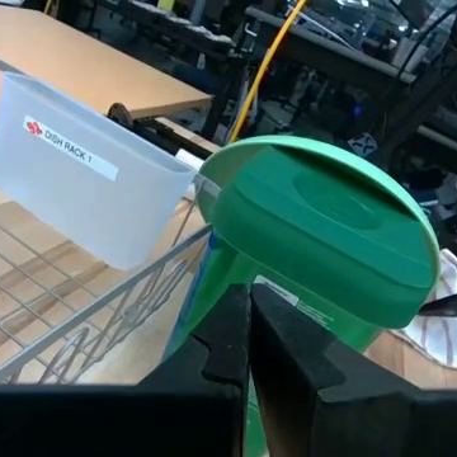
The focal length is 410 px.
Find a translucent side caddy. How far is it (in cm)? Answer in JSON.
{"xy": [88, 172], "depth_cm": 35.2}
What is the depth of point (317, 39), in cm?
101.0
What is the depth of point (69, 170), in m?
0.360
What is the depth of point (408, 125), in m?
0.561
